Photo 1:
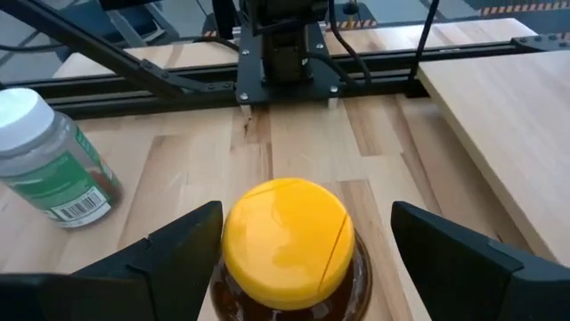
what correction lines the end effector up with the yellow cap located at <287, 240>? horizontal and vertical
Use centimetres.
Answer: 0.9 cm to the left and 0.2 cm down.
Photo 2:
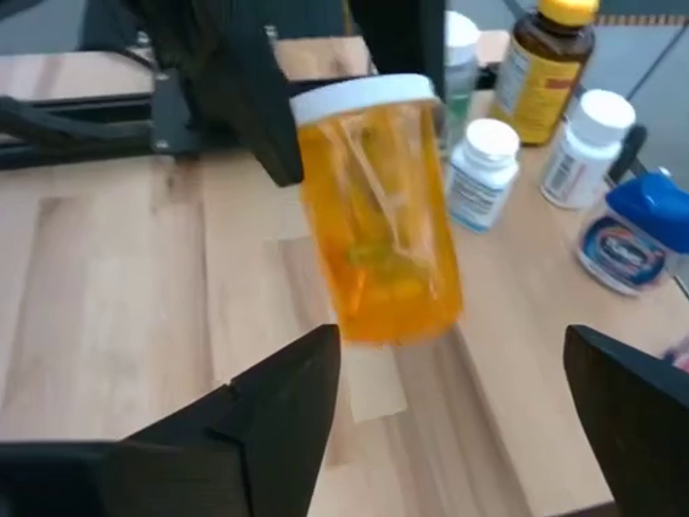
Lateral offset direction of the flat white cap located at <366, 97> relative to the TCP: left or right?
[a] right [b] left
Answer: b
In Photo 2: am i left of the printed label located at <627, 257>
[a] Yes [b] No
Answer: a
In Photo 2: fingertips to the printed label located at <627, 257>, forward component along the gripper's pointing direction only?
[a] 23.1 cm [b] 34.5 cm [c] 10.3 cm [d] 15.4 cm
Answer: a
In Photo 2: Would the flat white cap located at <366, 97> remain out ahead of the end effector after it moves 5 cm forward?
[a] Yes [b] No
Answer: b
